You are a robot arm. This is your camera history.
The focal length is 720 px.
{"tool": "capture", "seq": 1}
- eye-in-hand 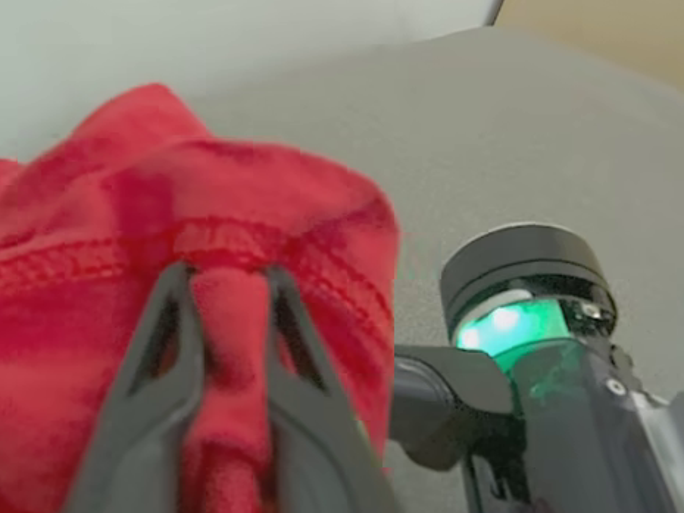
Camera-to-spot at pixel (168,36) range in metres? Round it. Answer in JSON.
{"answer_m": 0.80}
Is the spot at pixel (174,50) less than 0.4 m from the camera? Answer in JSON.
{"answer": false}
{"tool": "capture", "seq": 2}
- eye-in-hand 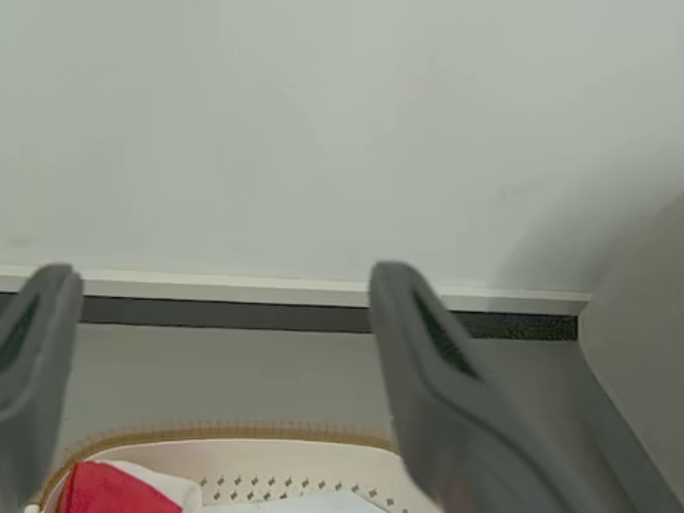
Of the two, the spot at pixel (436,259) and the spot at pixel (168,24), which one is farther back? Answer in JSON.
{"answer": "spot at pixel (436,259)"}
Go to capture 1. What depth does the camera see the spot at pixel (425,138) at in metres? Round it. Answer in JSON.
{"answer_m": 0.75}
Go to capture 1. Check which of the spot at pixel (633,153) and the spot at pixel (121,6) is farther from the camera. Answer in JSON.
{"answer": "spot at pixel (633,153)"}
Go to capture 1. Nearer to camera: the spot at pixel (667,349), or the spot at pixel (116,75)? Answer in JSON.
{"answer": "spot at pixel (667,349)"}
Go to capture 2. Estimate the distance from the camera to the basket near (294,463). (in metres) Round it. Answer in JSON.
{"answer_m": 0.52}
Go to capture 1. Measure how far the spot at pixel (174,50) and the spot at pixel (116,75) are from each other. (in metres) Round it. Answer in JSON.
{"answer_m": 0.09}
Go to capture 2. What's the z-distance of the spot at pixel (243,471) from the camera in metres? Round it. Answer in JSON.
{"answer_m": 0.51}
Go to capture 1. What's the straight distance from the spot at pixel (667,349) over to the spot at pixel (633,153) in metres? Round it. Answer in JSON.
{"answer_m": 0.48}
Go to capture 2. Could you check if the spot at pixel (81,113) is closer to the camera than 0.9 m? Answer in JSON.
{"answer": true}
